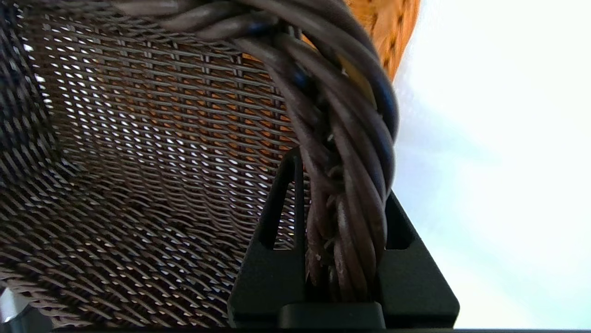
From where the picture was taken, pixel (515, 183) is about 279 millimetres away.
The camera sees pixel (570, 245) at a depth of 274 millimetres.
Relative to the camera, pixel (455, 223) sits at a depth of 313 millimetres.
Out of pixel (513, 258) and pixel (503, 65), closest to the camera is pixel (503, 65).
